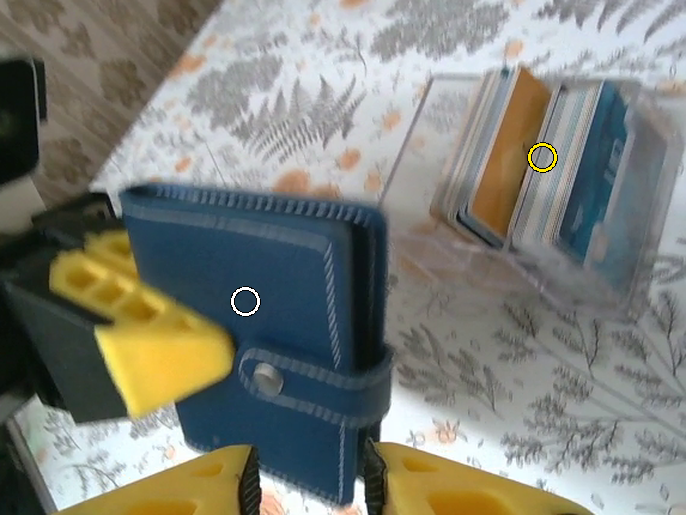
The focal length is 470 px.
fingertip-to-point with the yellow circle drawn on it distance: 7.4 inches.
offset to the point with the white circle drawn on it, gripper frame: Left by 0.7 inches; up by 0.5 inches; forward by 1.9 inches.
